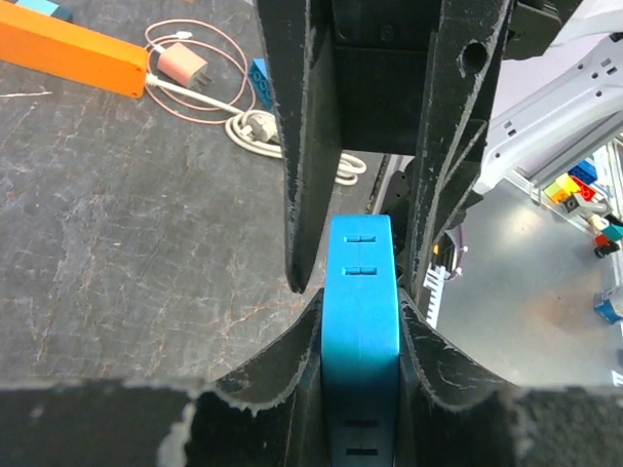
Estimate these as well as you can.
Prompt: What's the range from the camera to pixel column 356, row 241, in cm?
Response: about 11.5cm

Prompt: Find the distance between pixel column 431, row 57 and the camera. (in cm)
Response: about 13.5cm

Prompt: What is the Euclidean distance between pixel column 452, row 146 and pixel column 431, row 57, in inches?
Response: about 1.1in

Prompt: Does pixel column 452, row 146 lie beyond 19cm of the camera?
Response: nope

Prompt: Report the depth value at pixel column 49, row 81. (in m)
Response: about 0.505m

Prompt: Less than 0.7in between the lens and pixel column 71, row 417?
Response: nope

